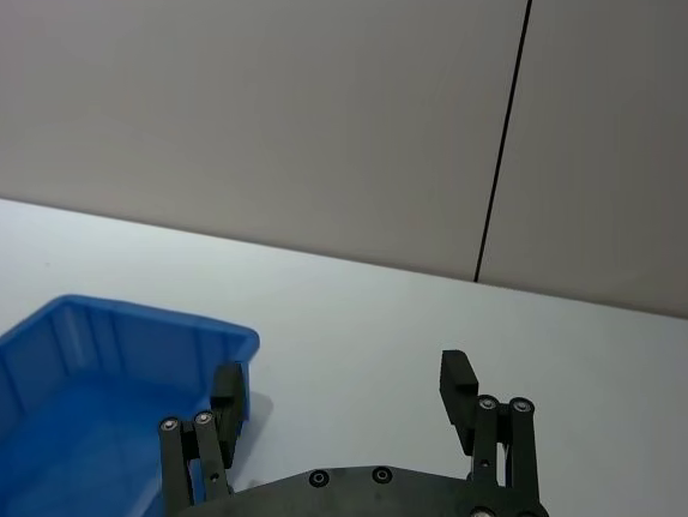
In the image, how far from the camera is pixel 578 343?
47.5cm

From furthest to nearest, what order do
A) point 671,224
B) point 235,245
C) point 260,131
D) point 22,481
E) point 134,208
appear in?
point 134,208 → point 235,245 → point 260,131 → point 671,224 → point 22,481

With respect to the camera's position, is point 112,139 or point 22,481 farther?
point 112,139

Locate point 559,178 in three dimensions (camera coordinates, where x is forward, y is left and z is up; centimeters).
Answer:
(49.6, -22.4, 8.4)

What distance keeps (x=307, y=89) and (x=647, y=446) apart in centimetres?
46.2

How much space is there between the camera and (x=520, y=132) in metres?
0.488

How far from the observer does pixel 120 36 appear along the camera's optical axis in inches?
22.14

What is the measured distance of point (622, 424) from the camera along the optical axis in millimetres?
384

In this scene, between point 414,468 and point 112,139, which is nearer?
point 414,468

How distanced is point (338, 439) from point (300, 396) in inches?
2.09

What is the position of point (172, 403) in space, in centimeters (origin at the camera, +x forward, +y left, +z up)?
(37.6, 13.8, -11.7)

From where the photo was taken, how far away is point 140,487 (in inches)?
12.24

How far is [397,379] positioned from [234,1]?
1.427 feet

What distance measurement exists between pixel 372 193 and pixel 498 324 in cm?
20.5

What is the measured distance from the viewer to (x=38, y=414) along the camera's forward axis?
35.6 cm

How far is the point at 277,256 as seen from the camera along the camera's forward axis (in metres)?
0.607

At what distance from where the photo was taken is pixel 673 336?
1.610 feet

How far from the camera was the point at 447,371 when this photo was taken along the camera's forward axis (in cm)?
15.9

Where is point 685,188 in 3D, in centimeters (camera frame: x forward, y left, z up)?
(46.4, -33.1, 6.8)

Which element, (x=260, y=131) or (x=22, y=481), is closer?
(x=22, y=481)

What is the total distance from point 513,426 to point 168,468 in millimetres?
96

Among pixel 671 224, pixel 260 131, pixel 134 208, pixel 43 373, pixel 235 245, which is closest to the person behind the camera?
pixel 43 373

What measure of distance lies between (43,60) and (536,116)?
61.7 centimetres
